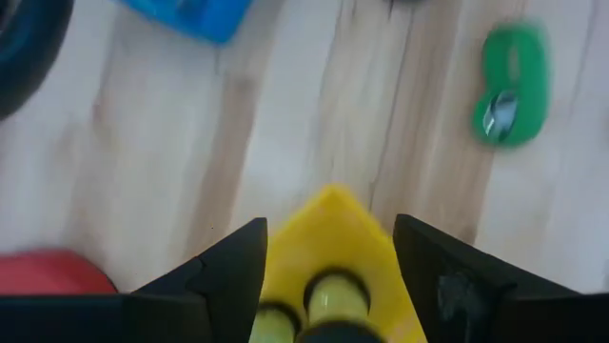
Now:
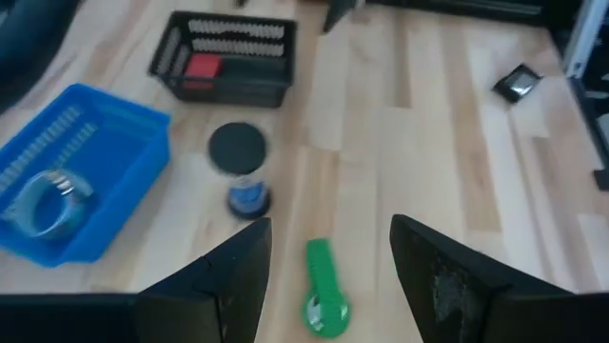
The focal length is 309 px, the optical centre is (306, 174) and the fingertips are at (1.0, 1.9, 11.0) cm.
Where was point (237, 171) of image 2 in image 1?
out of view
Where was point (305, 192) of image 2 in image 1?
out of view
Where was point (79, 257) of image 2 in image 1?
[205, 35]
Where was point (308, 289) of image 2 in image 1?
[484, 93]
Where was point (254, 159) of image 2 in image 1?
out of view
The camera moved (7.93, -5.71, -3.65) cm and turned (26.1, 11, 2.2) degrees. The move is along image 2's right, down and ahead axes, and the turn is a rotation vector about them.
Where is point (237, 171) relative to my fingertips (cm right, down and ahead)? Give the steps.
Match in image 1: out of view, so can't triangulate
Depth by eye ≈ 22.1 cm
Right of the camera = (x − centre x) × depth ÷ focal length = (237 − 306) × 22.1 ÷ 309 = -4.9 cm
Down from the camera = (y − centre y) × depth ÷ focal length = (171 − 174) × 22.1 ÷ 309 = -0.2 cm
Offset = (right, down, depth) − fingertips = (-4.9, -0.2, 22.1) − (1.0, 1.9, 11.0) = (-5.9, -2.1, 11.1) cm
Between the fingers? no
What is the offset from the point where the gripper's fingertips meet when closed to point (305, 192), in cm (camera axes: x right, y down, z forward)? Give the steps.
Match in image 1: out of view, so can't triangulate
Depth by eye ≈ 32.5 cm
Right of the camera = (x − centre x) × depth ÷ focal length = (305 − 306) × 32.5 ÷ 309 = -0.1 cm
Down from the camera = (y − centre y) × depth ÷ focal length = (192 − 174) × 32.5 ÷ 309 = 1.9 cm
Offset = (right, down, depth) − fingertips = (-0.1, 1.9, 32.5) − (1.0, 1.9, 11.0) = (-1.1, 0.0, 21.5) cm
Between the fingers? no
